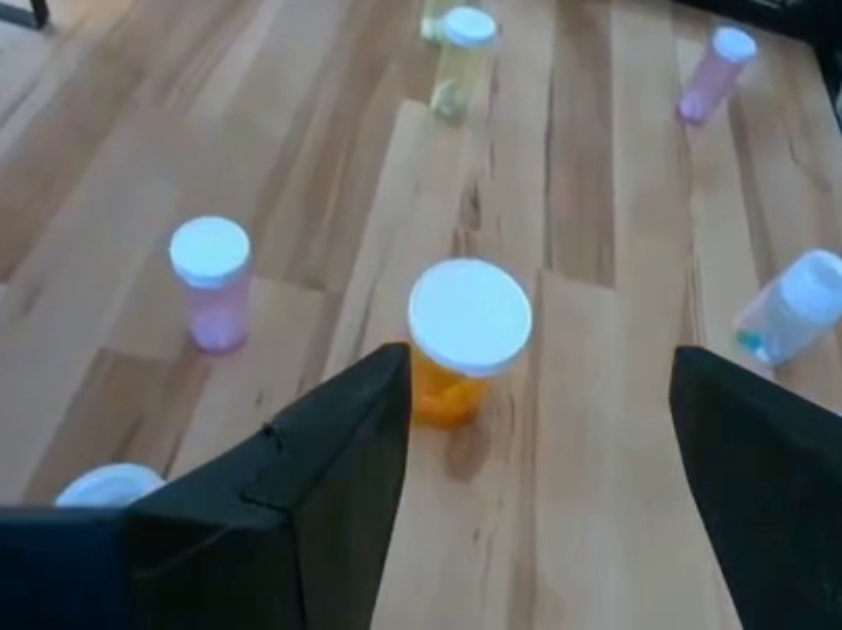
[request] To stop the white cap seen at (466, 335) from being pushed sideways into the pink bottle seen at (213, 279), which side of the white cap seen at (466, 335) should a stopper go on, left or right, as the camera sees it? Answer in JSON.
[reply] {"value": "left"}
[request] Someone behind the camera is looking at the pink bottle seen at (213, 279). Which way should they turn their head to see the white cap seen at (466, 335), right or left? Answer in JSON.
[reply] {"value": "right"}
